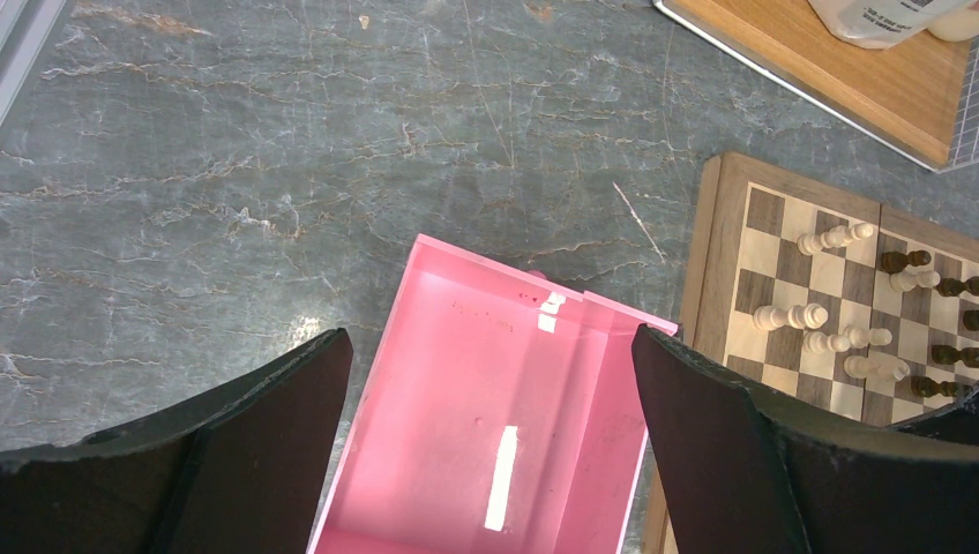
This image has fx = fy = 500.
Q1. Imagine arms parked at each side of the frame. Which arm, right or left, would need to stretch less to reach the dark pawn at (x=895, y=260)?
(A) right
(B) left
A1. (A) right

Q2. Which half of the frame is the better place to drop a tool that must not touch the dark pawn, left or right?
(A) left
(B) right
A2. (A) left

